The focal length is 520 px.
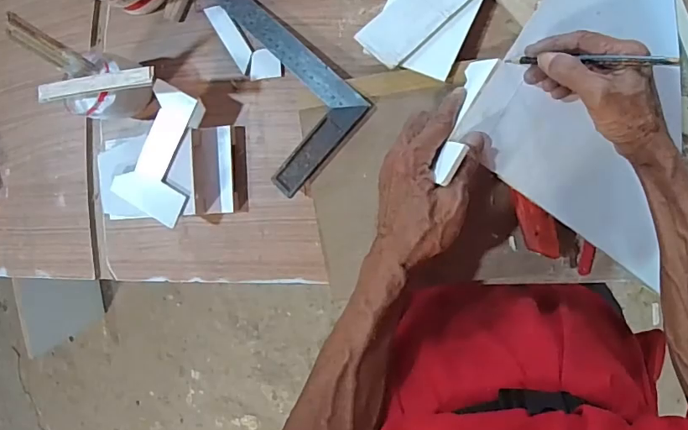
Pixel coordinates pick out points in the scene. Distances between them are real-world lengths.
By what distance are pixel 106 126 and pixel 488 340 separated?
47.2cm

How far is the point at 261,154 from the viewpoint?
1.711 ft

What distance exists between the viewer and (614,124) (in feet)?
1.123

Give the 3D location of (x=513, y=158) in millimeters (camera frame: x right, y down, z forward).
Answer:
(141, -49, 417)

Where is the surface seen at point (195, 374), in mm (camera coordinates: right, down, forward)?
(-451, 448, 1422)

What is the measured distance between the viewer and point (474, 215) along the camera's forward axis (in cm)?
47.9

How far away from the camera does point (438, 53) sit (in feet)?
1.494

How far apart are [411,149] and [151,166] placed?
0.858ft

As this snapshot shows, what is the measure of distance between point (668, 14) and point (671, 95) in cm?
8.6

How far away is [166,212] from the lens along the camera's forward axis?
0.486m

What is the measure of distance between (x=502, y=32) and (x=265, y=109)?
0.246m

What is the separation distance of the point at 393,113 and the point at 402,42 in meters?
0.068

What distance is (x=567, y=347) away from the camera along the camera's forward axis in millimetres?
388

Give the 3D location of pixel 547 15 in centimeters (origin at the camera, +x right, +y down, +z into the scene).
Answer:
(16.9, -17.9, 40.3)

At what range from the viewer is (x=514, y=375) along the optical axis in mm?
371

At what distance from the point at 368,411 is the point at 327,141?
0.790 ft

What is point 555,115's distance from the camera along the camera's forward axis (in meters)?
0.409

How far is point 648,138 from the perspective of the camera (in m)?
0.334
